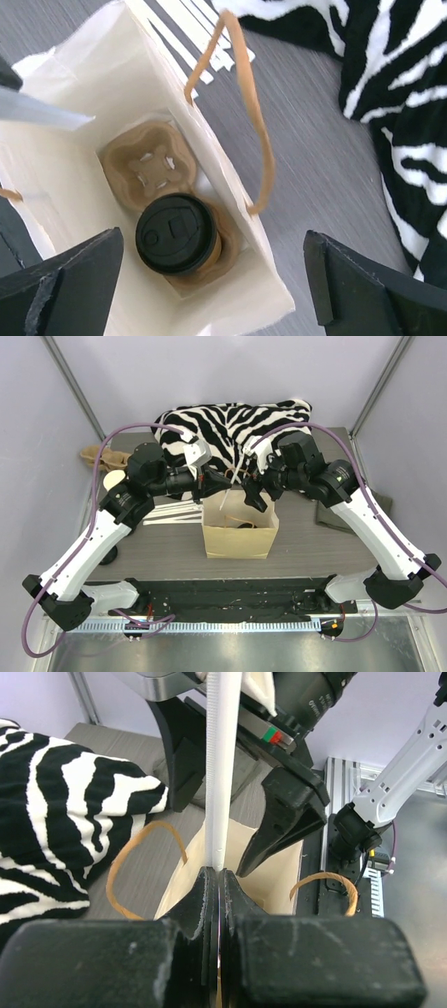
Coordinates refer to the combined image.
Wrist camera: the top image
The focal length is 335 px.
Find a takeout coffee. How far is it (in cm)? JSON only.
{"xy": [177, 234], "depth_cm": 34.1}
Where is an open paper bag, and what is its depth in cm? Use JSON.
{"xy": [228, 301], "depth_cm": 28.0}
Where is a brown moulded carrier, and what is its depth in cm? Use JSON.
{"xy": [151, 168], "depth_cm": 45.8}
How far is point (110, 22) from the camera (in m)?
0.206
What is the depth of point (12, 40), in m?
0.461
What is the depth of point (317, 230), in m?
0.468
